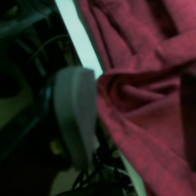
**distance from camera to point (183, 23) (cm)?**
19.9 cm.

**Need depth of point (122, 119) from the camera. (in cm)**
18.8 cm.

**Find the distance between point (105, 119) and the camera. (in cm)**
18.9 cm.

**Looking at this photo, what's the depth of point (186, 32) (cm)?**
19.4 cm.

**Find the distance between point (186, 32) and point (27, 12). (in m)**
1.143 m.

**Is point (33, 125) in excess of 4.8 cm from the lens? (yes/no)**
Yes.

